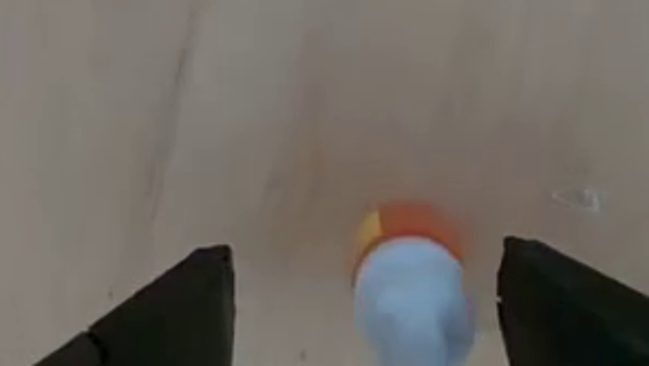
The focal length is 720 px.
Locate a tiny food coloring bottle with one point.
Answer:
(413, 298)

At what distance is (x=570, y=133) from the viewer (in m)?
0.131

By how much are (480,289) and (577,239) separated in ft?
0.066

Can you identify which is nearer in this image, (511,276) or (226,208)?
(511,276)

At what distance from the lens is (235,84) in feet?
0.435

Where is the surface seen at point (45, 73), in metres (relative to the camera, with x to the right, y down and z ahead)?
(-0.054, -0.021, 0.134)

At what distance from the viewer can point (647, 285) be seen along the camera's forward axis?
135mm

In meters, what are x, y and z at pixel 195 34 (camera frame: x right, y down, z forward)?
(-0.024, -0.028, 0.131)

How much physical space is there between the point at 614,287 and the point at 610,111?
0.167 ft

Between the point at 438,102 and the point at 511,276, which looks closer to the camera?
the point at 511,276

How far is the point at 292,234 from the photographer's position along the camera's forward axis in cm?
13.7

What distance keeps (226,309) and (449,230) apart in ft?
0.171

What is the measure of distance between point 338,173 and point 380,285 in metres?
0.041

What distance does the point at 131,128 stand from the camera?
0.135 metres

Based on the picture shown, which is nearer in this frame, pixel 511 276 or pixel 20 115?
pixel 511 276

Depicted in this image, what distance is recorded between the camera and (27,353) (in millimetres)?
145

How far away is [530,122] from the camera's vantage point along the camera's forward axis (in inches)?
5.14

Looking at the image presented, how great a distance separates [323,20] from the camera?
12.9 centimetres
